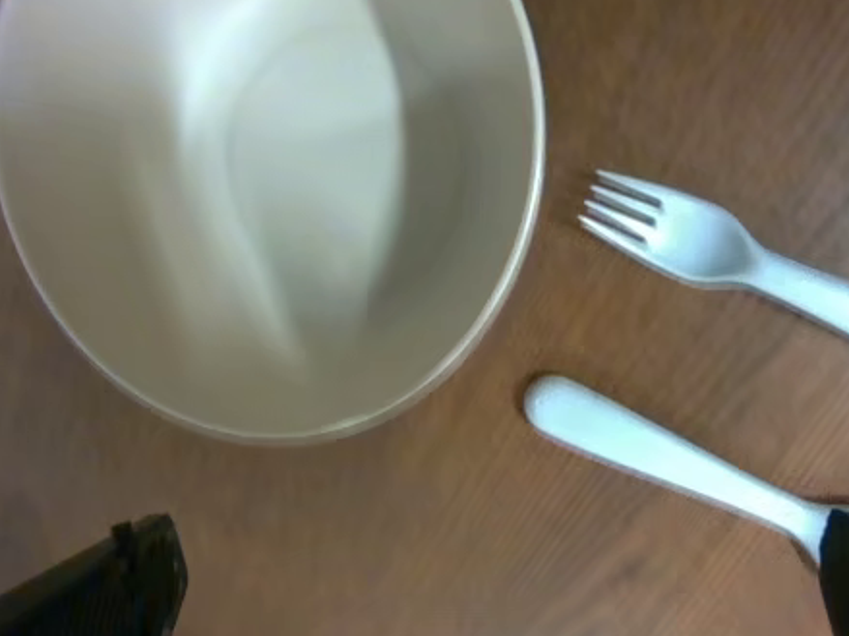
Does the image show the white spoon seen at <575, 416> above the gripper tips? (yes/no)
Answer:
yes
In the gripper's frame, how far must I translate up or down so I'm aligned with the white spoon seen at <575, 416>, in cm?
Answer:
down 5.4 cm
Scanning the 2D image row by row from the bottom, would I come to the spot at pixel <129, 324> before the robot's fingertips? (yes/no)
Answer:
no
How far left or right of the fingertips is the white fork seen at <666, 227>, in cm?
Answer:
right 5.9 cm
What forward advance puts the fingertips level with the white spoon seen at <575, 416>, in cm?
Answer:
12.0 cm
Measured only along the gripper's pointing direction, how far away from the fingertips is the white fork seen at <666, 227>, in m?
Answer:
0.130 m
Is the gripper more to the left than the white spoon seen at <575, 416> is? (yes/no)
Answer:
yes
